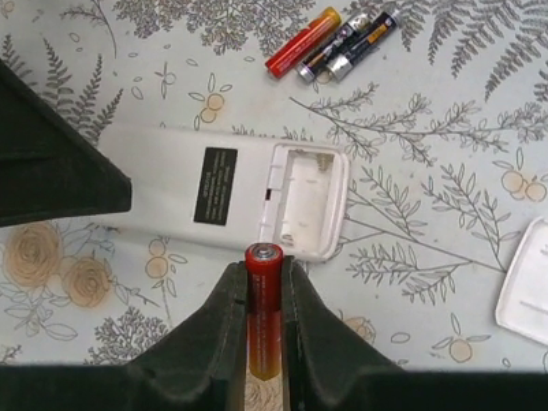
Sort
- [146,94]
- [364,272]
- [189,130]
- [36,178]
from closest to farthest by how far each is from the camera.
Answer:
[36,178] → [364,272] → [189,130] → [146,94]

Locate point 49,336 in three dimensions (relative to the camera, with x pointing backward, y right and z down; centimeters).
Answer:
(-28.9, -12.2, 7.1)

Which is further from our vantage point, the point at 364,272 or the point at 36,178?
the point at 364,272

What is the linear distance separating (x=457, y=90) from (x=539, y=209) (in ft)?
0.212

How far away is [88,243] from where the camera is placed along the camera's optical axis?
0.291 m

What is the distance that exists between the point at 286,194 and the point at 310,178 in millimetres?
14

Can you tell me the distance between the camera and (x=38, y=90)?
318 mm

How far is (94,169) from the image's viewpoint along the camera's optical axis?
20.0 centimetres

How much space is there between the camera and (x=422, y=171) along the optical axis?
24.6cm

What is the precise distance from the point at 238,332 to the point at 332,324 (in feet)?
0.058

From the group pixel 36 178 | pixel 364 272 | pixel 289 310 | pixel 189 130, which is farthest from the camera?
pixel 189 130

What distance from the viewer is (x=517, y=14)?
0.804 ft

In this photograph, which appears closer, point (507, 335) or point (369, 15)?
point (507, 335)

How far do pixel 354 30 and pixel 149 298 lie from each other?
0.551ft

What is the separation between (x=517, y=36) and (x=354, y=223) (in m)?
0.113

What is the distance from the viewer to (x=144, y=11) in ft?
1.001

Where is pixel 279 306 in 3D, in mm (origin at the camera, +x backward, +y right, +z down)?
(-148, 1, 28)

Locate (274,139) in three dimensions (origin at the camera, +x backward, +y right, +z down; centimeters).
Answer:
(-25.4, 0.0, -3.1)

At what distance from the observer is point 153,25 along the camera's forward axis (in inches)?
11.88

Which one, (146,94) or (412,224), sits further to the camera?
(146,94)

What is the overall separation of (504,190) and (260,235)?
0.110 metres

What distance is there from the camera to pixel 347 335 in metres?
0.095

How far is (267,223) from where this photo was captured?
0.812ft
